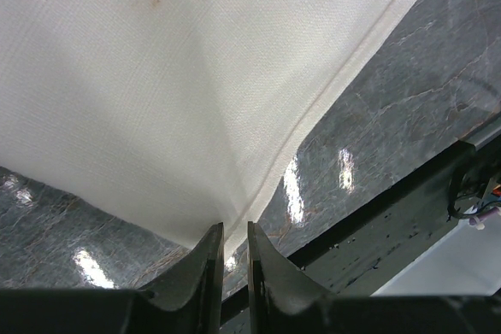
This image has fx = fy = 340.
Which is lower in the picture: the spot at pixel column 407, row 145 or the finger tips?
the finger tips
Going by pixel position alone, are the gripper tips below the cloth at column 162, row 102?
yes
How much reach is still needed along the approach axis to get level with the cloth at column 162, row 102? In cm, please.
2.7
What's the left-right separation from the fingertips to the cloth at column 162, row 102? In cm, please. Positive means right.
-2.7
